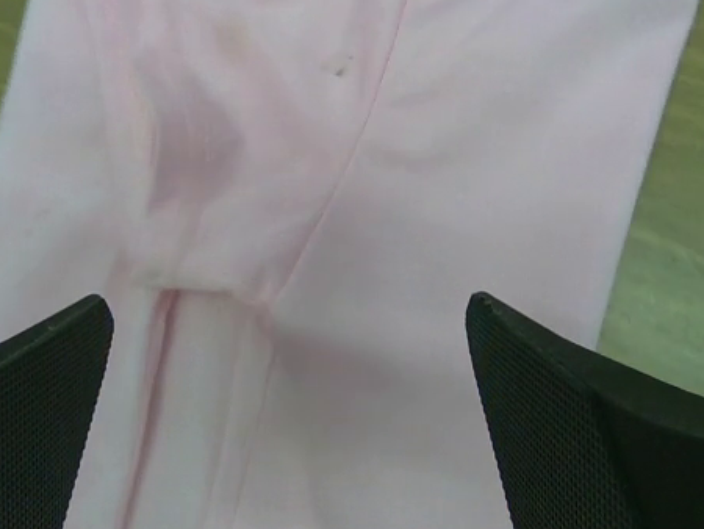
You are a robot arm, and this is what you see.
Q1. If you stretched a string from the point at x=451, y=224 straight to the pink t-shirt located at x=462, y=147, how long would it be? Answer in centimeters.
A1. 2.7 centimetres

Q2. Depth to the point at x=498, y=526, please. Answer in centimeters.
A2. 22.0 centimetres

Q3. Less than 50 centimetres from the camera: is that where the point at x=227, y=335 is? Return a boolean.
A3. true

Q4. Depth of the point at x=596, y=133 from the viewer? Answer in centimeters.
A4. 21.0 centimetres

